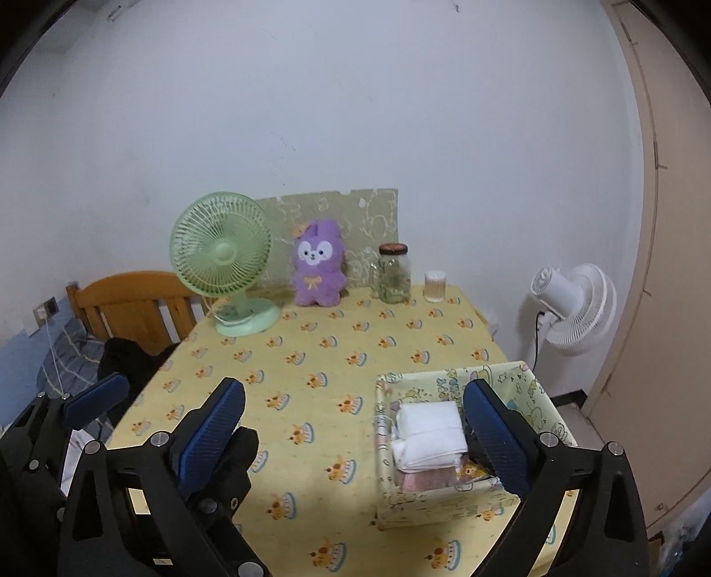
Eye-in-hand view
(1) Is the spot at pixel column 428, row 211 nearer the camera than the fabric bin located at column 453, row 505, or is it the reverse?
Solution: the fabric bin located at column 453, row 505
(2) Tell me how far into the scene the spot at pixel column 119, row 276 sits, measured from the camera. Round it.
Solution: 30 inches
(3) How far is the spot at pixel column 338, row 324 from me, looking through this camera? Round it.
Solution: 24 inches
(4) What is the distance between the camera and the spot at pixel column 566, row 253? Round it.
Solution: 28 inches
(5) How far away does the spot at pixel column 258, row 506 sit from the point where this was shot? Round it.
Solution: 10 inches
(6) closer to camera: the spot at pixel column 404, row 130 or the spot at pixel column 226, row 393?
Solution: the spot at pixel column 226, row 393
